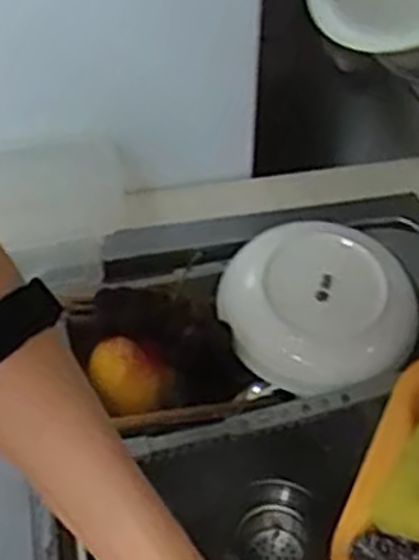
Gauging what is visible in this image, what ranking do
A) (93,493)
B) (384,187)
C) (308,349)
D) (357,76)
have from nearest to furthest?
(93,493)
(308,349)
(384,187)
(357,76)

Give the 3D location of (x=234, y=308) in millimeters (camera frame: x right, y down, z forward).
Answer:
(24, 28, 827)

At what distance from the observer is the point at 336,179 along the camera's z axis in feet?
3.592

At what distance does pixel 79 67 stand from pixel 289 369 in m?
0.371

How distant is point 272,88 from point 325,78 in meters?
0.125

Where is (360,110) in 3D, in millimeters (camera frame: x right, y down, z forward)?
(259, -292, 1449)

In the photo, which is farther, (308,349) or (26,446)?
(308,349)

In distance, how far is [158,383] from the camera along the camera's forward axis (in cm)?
77.2

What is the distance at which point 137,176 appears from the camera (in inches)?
37.41

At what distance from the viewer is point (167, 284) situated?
84.9 cm

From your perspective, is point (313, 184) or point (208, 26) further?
point (313, 184)

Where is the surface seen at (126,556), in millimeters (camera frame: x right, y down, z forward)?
(-36, 120, 382)

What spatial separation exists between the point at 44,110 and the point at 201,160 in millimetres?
173

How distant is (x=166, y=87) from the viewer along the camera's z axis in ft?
2.845

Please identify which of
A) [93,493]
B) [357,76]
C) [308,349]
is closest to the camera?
[93,493]

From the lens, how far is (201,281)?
2.905 ft

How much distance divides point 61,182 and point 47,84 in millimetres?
111

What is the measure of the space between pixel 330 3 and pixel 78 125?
1.003ft

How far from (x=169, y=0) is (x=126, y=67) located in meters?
0.091

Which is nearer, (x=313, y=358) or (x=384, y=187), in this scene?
(x=313, y=358)

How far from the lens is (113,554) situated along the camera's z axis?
15.15 inches

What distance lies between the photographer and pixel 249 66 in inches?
33.77

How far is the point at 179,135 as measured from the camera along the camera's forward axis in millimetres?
906
